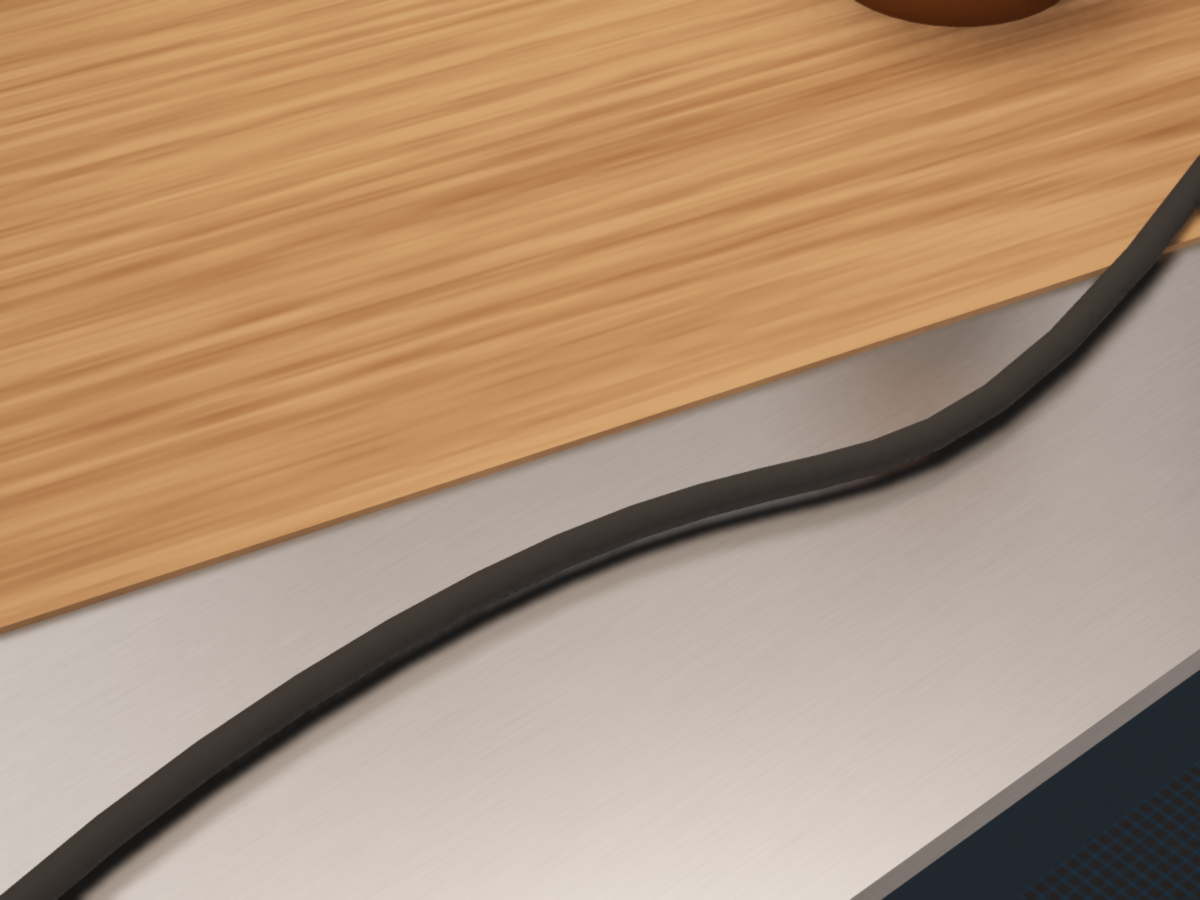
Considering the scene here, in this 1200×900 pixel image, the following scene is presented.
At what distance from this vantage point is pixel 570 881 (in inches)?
16.01

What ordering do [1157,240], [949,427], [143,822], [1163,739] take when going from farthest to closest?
[1157,240], [949,427], [1163,739], [143,822]

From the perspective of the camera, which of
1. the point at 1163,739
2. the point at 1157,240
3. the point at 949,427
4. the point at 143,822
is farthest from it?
the point at 1157,240

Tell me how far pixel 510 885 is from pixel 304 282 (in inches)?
6.24

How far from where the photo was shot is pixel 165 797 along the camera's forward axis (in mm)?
413

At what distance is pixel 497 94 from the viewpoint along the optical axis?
57.4 centimetres

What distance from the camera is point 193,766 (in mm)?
416

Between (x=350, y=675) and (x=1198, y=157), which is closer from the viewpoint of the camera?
(x=350, y=675)

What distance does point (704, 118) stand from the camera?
0.566m

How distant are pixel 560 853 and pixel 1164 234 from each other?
191mm

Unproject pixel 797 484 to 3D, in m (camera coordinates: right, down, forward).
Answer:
(0.034, 0.006, 0.469)

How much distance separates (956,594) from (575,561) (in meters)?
0.064

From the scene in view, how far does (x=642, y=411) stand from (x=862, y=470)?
44 millimetres

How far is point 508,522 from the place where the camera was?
1.542 feet

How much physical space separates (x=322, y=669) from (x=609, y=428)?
0.082 m

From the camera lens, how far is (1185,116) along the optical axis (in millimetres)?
564

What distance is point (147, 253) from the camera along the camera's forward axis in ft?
1.741

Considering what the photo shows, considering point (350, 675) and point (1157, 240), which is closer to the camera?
point (350, 675)

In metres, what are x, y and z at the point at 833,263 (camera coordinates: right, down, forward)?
(0.045, -0.036, 0.525)

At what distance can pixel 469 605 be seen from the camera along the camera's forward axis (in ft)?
1.462

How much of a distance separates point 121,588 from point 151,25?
0.185m

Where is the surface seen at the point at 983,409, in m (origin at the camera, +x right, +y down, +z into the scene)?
(0.069, -0.007, 0.482)

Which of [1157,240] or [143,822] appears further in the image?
[1157,240]
